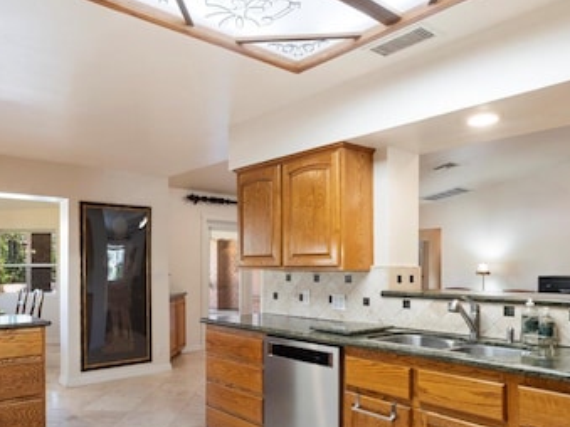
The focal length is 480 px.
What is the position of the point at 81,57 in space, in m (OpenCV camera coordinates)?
(-1.09, -0.81, 2.54)

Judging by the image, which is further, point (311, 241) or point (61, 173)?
point (61, 173)

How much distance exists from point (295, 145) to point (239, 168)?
1.95 feet

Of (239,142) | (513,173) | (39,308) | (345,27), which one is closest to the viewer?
(345,27)

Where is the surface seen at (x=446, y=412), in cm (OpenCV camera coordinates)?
(69, 87, 206)

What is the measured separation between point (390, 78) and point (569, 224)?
5.88m

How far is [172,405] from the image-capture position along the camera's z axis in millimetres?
4118

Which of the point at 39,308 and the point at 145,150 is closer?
the point at 145,150

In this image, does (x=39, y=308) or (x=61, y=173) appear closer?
(x=61, y=173)

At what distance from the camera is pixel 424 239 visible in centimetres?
904

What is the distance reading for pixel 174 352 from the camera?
6.27 metres

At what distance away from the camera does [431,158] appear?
559 cm

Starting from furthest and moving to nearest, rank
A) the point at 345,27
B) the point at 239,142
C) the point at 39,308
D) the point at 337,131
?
1. the point at 39,308
2. the point at 239,142
3. the point at 337,131
4. the point at 345,27

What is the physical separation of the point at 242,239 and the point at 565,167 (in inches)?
236

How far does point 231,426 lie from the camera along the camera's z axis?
10.2 feet

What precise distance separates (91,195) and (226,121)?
2.17 metres

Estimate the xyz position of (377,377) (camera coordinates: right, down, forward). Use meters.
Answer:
(0.45, 0.82, 2.33)

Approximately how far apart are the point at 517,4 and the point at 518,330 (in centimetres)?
151

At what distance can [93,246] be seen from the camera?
502 cm

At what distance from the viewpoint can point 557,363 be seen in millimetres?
1926

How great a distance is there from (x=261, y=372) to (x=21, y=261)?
624cm

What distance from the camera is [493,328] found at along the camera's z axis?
2.58 meters

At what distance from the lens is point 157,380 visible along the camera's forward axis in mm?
5017
